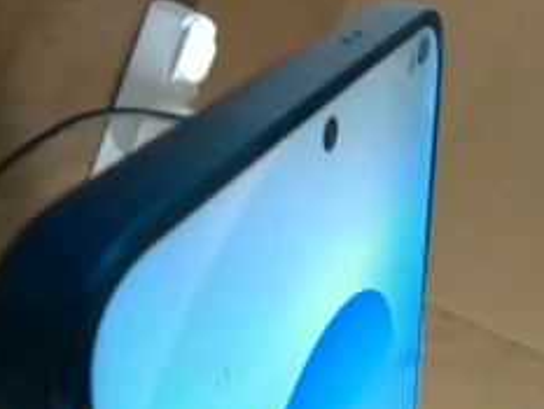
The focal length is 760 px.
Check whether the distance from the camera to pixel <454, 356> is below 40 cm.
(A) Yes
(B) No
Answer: (B)
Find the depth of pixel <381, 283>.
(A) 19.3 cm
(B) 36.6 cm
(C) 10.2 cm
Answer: (C)
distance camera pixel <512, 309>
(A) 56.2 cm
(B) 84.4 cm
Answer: (B)
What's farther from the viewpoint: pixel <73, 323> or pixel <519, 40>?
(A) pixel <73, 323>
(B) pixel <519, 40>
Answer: (B)
